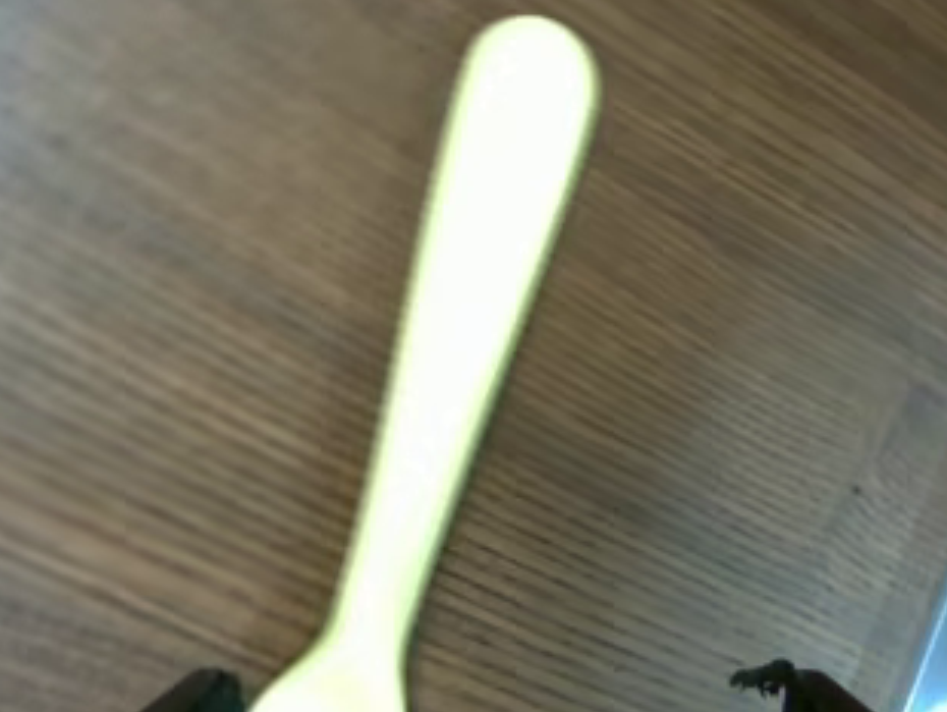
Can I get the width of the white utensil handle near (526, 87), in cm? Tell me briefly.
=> roughly 1.8 centimeters
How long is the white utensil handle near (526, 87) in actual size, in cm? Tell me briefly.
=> Maybe 10.8 centimeters.
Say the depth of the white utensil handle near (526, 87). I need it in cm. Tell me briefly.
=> 16.1 centimeters, roughly.
